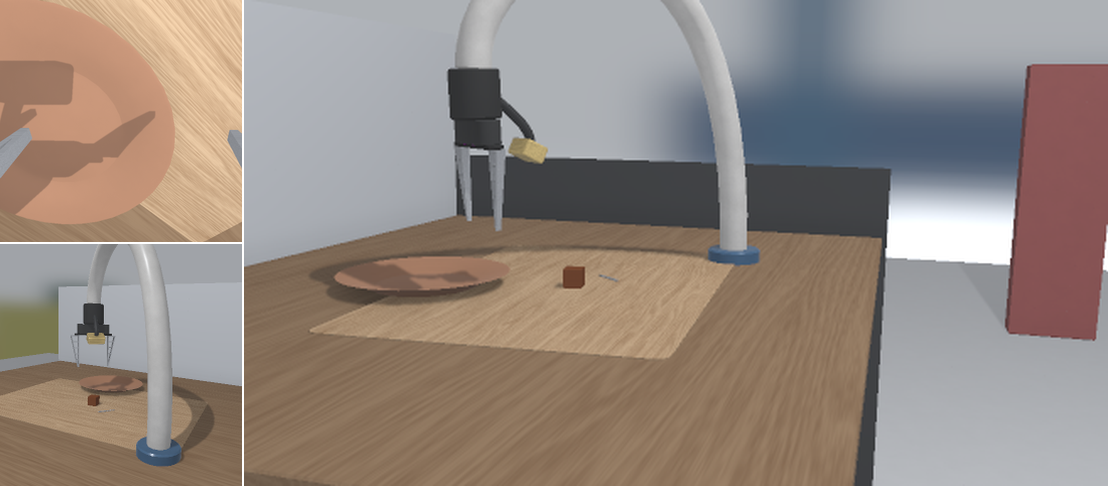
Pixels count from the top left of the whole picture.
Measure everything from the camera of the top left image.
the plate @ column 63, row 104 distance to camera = 0.207 meters
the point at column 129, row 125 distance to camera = 0.207 meters
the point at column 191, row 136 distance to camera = 0.212 meters
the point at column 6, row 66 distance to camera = 0.194 meters
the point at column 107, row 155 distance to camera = 0.232 meters
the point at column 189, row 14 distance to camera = 0.156 meters
